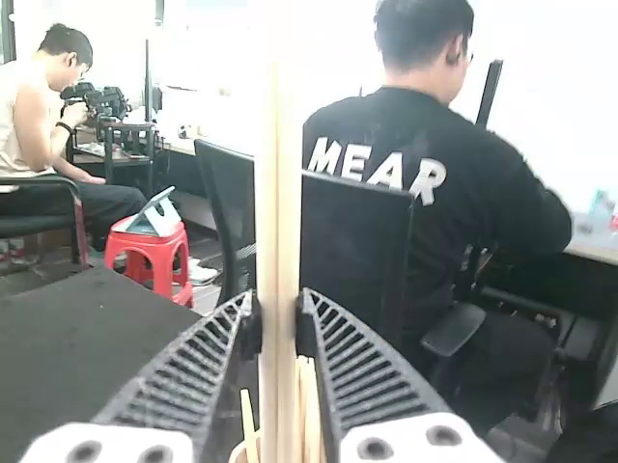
1. Give me the depth of point <108, 77>. Measure in metres.
2.13
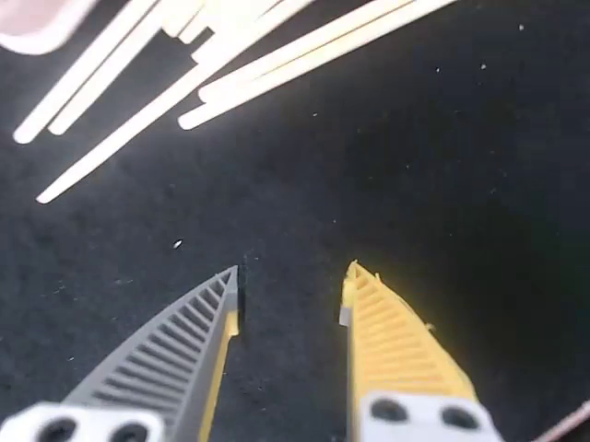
2. Give me the depth of the chopsticks at <214, 64>. Measure in metres.
0.16
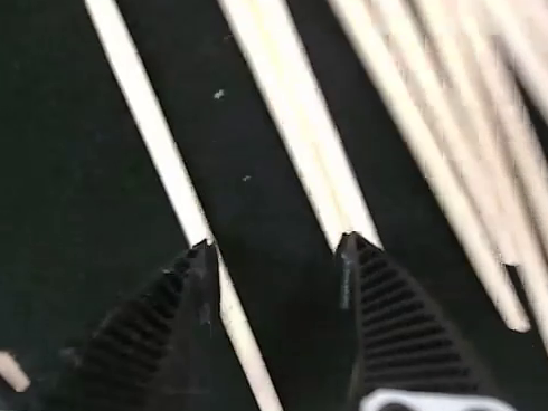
3. Give me the depth of point <16, 376>. Measure in metres.
0.14
